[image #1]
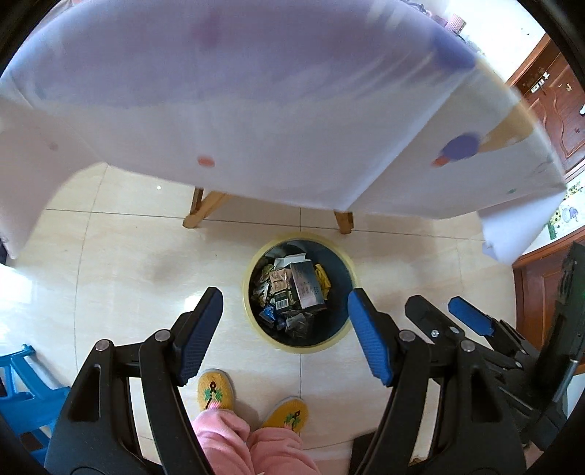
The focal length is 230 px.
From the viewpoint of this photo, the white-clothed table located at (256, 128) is 4.2 inches away.
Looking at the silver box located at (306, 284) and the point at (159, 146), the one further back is the silver box located at (306, 284).
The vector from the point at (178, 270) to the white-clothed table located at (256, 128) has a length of 23.9 inches.
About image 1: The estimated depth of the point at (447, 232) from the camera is 33.2 inches.
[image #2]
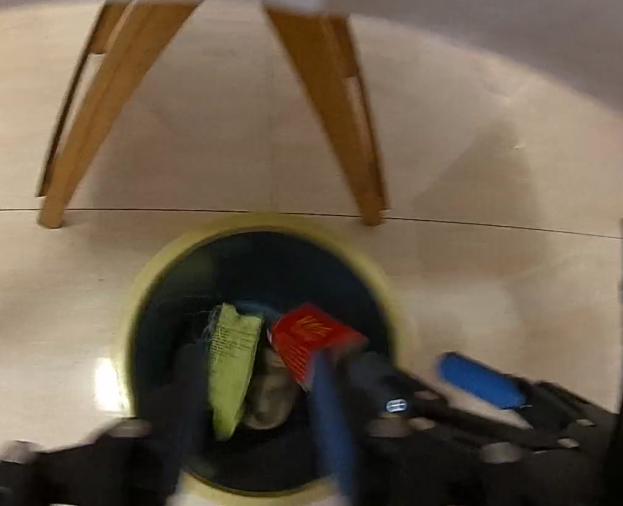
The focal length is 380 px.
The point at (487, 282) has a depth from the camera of 25.5 inches.
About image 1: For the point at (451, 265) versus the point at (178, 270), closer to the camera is the point at (178, 270).
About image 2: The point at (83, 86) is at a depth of 22.5 inches.
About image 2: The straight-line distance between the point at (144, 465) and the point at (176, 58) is 29.1 inches.
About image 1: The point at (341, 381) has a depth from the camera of 22.7 inches.
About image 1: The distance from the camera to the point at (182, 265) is 24.1 inches.
